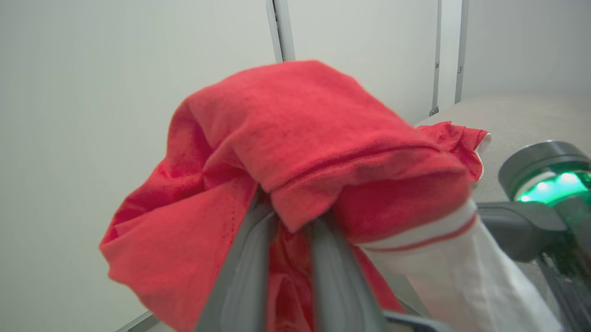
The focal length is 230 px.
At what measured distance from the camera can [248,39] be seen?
631 mm

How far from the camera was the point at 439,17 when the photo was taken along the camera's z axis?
3.718 feet

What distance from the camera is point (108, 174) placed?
1.651 feet

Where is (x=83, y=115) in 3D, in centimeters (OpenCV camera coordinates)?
(-44.0, -9.1, 45.4)

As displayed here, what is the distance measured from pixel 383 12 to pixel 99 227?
1193 mm

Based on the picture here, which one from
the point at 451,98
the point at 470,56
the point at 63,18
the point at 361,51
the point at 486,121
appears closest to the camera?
the point at 63,18

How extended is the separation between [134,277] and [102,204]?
1.789ft

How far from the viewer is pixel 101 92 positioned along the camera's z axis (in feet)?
1.524

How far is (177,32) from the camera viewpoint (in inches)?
20.59

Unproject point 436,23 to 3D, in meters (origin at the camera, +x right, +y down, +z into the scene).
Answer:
(0.737, -0.706, 1.151)

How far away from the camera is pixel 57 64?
0.411 meters

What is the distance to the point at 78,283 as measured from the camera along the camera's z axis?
509 mm

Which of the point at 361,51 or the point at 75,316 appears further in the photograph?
the point at 361,51

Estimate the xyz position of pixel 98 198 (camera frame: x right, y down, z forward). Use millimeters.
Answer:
(-449, 93, 501)

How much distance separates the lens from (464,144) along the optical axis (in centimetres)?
42.4

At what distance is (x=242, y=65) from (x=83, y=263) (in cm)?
63.6

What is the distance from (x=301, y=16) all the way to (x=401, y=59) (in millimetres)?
594

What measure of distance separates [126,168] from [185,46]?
323 mm

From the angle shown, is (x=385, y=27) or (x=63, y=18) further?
(x=385, y=27)

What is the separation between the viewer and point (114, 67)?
468 mm

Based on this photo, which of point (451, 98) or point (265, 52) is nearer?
point (265, 52)

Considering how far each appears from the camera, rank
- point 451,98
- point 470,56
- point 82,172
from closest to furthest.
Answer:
1. point 82,172
2. point 470,56
3. point 451,98

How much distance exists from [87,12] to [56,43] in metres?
0.084
